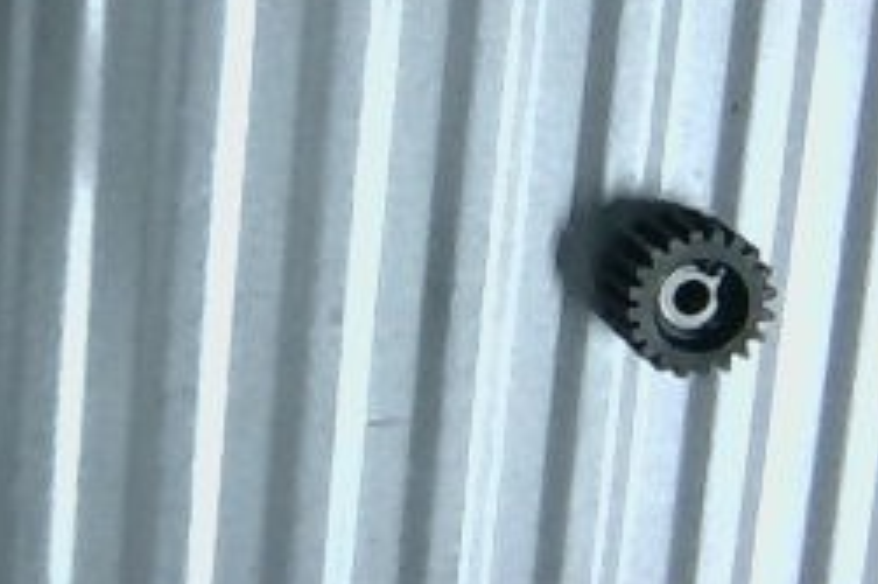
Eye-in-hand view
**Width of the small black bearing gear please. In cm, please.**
2.3

